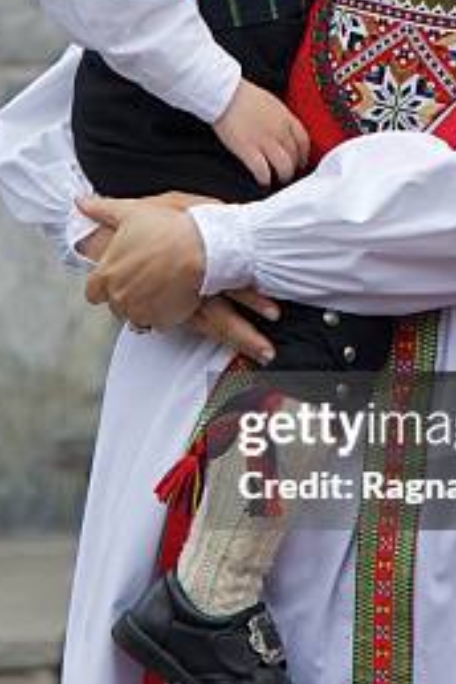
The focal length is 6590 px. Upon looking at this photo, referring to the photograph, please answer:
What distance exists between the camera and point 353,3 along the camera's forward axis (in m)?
6.54

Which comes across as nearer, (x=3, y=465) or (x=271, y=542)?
(x=271, y=542)

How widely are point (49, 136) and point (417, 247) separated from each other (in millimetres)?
972

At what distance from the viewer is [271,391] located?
6.44 meters

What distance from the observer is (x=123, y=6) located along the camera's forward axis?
6305 mm

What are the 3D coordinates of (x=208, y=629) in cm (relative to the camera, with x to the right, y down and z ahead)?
(-2, 28, 633)

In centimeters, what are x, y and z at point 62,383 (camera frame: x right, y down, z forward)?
(-28, 7, 1113)

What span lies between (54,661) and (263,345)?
3.77m

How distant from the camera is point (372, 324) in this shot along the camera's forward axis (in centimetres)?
643

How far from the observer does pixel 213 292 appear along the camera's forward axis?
6377 millimetres

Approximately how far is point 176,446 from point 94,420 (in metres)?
4.56

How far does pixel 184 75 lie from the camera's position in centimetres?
635

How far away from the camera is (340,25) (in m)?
6.53

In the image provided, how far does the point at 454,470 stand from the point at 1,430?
4793mm

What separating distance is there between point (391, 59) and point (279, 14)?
5.9 inches

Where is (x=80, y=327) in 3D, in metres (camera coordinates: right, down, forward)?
(-0.25, -0.02, 11.11)

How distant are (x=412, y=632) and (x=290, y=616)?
0.50 feet

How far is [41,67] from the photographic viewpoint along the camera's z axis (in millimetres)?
11069

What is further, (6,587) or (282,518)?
(6,587)

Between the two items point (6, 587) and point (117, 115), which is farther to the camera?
point (6, 587)

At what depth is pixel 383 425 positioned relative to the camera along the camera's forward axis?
6.47m
